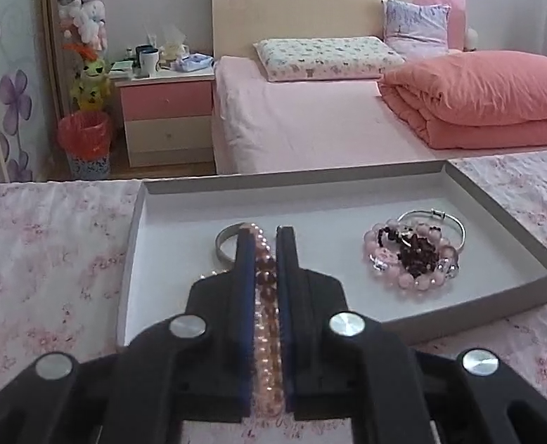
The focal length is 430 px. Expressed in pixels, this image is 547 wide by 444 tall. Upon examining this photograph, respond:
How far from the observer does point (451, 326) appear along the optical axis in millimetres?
278

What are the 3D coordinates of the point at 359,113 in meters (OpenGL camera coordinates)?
(0.311, 0.383, -1.496)

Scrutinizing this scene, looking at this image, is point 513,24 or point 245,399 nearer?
point 245,399

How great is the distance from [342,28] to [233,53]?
60.2 centimetres

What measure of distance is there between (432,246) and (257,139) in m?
1.016

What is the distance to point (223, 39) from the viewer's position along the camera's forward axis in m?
2.048

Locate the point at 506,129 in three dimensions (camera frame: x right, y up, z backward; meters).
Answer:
(0.753, 0.266, -1.224)

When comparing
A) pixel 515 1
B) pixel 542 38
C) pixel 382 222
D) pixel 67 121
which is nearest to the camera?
pixel 382 222

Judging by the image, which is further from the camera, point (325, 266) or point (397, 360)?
point (325, 266)

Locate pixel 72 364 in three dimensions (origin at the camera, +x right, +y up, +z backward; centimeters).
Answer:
(-3.4, -2.6, -6.7)

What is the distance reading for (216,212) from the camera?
1.357 feet

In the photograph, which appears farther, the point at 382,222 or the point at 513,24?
the point at 513,24

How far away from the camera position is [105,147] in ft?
6.207

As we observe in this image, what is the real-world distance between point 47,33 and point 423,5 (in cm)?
206.4

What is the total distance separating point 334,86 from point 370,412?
179.1 cm

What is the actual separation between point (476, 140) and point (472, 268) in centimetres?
105.0

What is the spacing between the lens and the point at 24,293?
30.8 centimetres

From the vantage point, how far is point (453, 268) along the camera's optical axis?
33.3 centimetres

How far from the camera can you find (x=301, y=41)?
1986mm

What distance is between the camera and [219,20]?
78.30 inches

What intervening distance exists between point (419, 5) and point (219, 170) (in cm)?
148.7

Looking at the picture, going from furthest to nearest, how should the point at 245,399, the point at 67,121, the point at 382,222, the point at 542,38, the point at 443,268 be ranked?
the point at 542,38, the point at 67,121, the point at 382,222, the point at 443,268, the point at 245,399

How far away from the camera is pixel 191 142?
2.031 m
